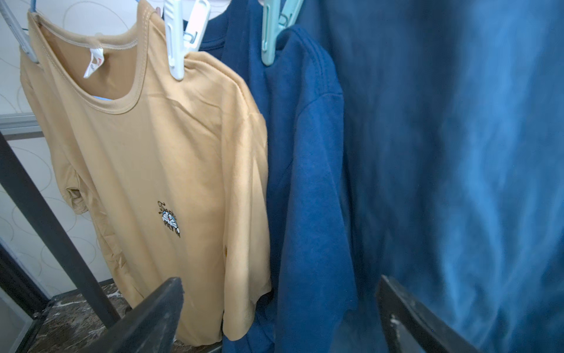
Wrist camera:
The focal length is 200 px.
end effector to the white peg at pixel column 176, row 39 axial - 13.7 cm
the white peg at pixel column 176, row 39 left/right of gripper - Left
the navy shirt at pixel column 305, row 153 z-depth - 14.5 cm
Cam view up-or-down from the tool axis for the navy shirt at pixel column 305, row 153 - Up
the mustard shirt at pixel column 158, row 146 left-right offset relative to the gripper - Left by 13.3 cm
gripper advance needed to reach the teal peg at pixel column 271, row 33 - 14.9 cm
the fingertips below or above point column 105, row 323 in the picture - Above
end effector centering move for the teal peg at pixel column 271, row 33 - Left by 0.7 cm and up by 11.5 cm
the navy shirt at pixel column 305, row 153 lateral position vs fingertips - Right by 1.8 cm
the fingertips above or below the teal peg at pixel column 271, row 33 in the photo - Below
